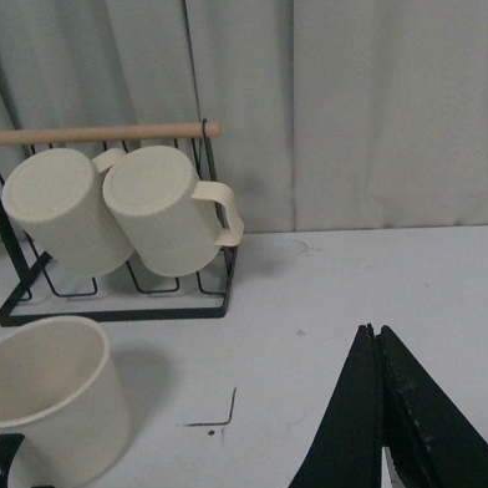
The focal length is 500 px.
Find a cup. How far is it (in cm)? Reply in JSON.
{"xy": [39, 397], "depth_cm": 37.5}
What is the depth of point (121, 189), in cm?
39.7
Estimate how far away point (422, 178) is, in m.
0.573
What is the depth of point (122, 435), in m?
0.362
